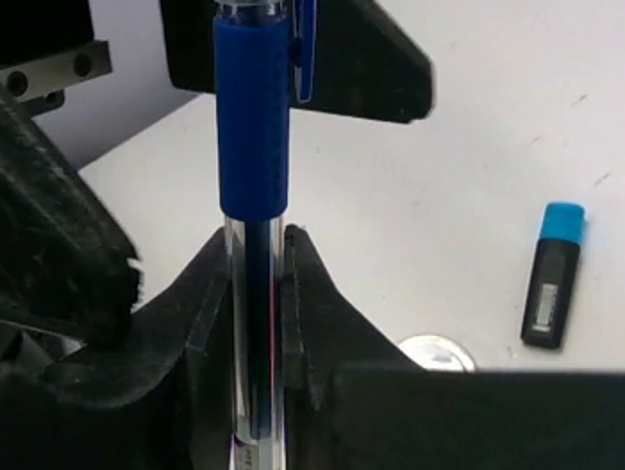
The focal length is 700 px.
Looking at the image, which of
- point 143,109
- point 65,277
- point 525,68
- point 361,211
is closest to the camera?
point 65,277

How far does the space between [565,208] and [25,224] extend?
451 millimetres

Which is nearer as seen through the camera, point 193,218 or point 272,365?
point 272,365

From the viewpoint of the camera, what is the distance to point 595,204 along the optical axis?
0.494m

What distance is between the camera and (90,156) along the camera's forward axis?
76.3cm

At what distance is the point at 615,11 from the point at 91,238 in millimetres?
644

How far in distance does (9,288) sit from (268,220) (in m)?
0.037

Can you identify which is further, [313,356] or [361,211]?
[361,211]

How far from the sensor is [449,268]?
0.499 m

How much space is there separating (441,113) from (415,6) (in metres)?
0.177

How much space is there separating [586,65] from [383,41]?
50.0cm

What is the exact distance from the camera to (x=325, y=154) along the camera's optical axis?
613 millimetres

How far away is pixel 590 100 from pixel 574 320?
0.202 metres

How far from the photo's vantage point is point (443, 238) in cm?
51.7

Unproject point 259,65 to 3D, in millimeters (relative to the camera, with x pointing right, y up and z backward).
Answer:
(-7, 22, -90)

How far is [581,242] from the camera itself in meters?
0.479

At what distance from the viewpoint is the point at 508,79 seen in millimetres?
601

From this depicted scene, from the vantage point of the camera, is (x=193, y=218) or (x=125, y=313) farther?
(x=193, y=218)

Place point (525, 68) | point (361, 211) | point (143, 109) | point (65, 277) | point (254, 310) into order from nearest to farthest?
point (65, 277), point (254, 310), point (361, 211), point (525, 68), point (143, 109)

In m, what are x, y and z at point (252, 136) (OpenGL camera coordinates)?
(-0.008, 0.014, -0.096)

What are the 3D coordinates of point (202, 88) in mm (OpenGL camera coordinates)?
(-28, 38, -178)

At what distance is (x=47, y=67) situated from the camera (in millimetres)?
162

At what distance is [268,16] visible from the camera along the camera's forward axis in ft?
0.287
